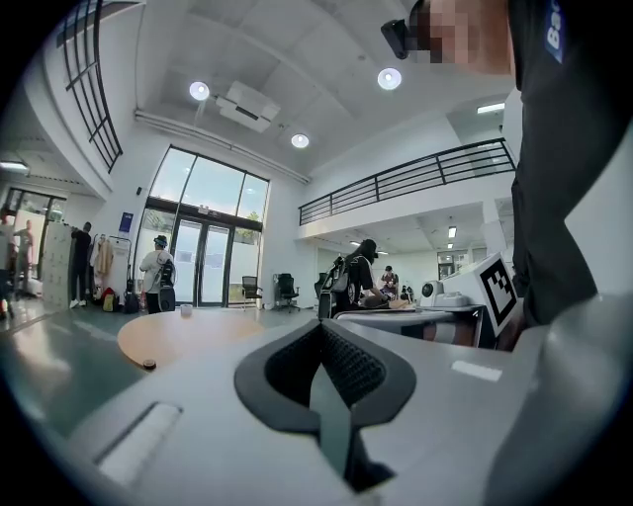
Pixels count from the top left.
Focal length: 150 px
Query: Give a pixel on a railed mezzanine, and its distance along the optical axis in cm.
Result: (416, 178), 302cm
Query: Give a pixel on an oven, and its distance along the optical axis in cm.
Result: I don't see any oven in this image.
